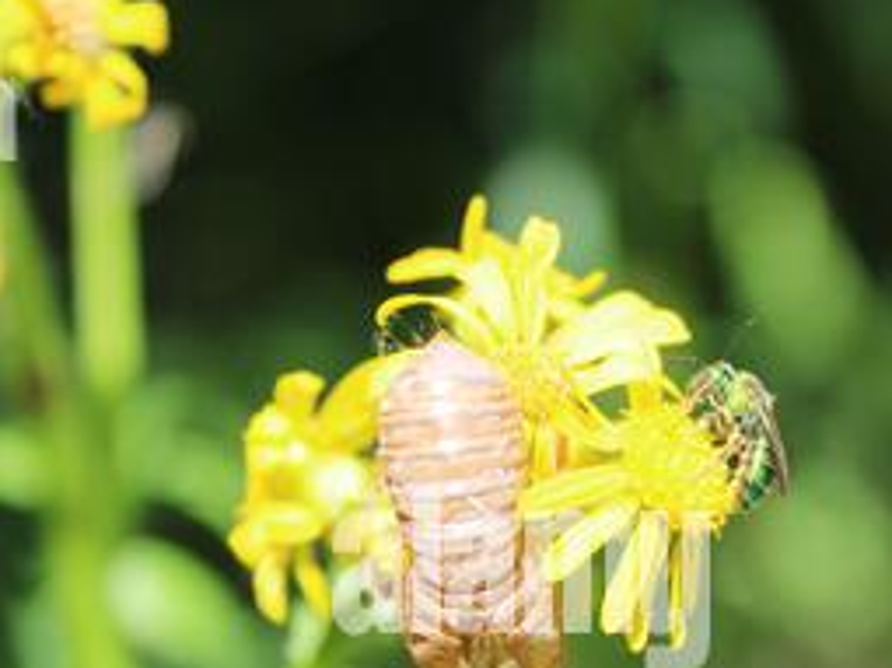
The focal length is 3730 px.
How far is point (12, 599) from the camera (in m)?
0.321
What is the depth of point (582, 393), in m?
0.237
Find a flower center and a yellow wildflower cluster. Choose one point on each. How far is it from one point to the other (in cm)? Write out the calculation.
Flower center: at (673, 463), depth ≈ 24.0 cm
Yellow wildflower cluster: at (568, 421), depth ≈ 23.7 cm
Offset across the image ≈ 0.7 cm
Depth offset = 24.0 − 23.7 = 0.3 cm
Total distance = √(offset across the image² + depth offset²) = √(0.7² + 0.3²) = 0.8 cm
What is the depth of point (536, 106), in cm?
36.2
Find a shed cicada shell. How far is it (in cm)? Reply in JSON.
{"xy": [466, 533], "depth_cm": 23.1}
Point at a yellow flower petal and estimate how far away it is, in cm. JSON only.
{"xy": [575, 491], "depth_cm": 23.8}
